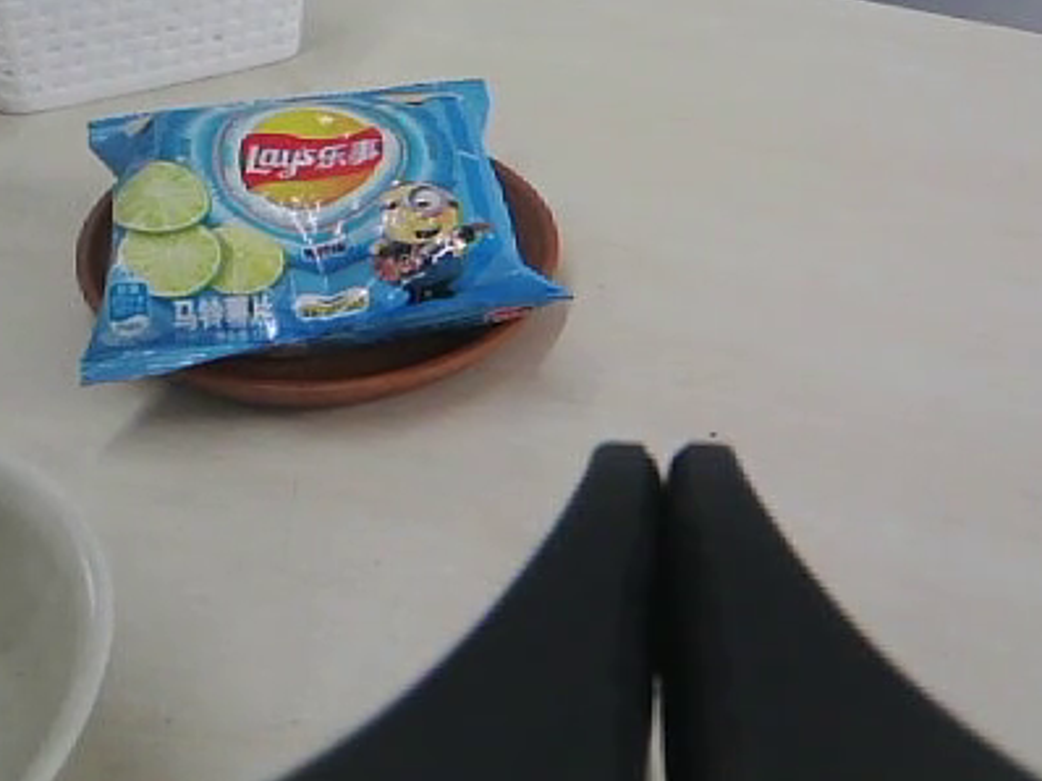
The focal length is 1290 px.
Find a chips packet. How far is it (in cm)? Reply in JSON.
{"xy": [312, 218], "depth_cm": 38.5}
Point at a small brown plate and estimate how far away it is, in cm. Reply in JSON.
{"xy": [349, 376], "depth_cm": 38.1}
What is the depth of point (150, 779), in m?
0.29
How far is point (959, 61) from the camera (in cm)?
64.2
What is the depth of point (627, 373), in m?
0.42
